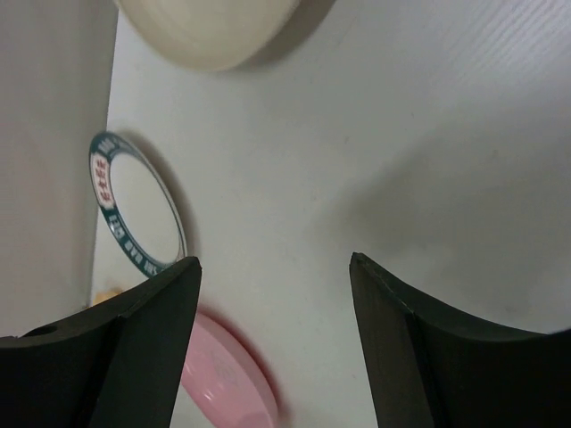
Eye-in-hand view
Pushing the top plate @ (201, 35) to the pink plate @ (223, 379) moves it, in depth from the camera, farther
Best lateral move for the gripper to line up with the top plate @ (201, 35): left.
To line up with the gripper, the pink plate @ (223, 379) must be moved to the right in this image.
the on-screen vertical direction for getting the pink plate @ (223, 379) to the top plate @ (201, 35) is up
